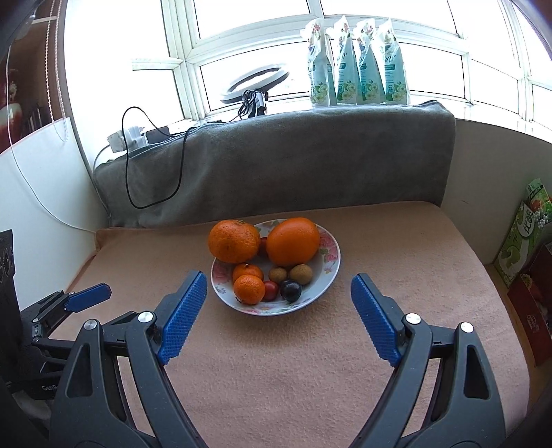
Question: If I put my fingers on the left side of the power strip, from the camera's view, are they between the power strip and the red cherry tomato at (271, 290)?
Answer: no

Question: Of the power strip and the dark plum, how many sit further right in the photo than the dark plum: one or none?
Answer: none

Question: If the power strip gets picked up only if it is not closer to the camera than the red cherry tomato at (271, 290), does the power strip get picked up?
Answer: yes

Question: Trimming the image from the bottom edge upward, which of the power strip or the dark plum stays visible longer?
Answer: the power strip

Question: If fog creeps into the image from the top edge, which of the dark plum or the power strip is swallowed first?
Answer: the power strip

